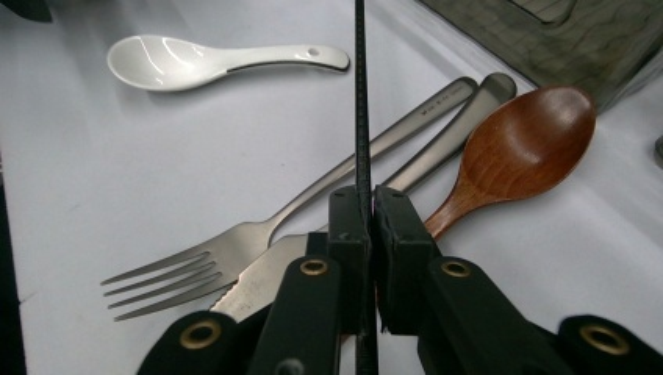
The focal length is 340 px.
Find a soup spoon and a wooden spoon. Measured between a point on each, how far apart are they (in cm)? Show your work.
Soup spoon: pixel (202, 61), depth ≈ 19.7 cm
Wooden spoon: pixel (523, 147), depth ≈ 14.2 cm
Difference across the image ≈ 16.6 cm
Depth difference = 19.7 − 14.2 = 5.5 cm
Distance = √(difference across the image² + depth difference²) = √(16.6² + 5.5²) = 17.5 cm
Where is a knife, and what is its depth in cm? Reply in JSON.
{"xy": [422, 167], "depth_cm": 15.4}
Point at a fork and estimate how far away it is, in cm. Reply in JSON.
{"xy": [258, 235], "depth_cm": 15.0}
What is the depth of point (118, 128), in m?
0.195
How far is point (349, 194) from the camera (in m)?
0.092
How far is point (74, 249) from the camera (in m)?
0.159
